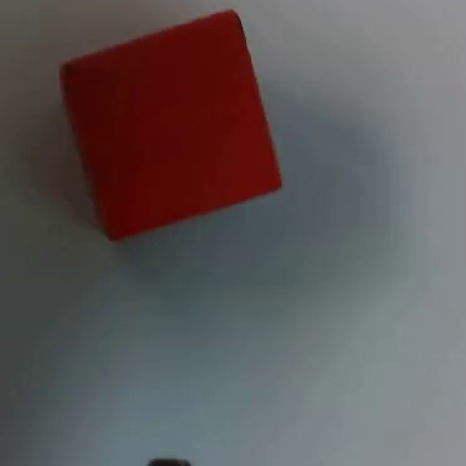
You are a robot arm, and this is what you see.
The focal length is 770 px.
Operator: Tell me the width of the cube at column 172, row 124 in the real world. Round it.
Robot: 5 cm
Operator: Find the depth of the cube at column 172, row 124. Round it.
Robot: 21 cm
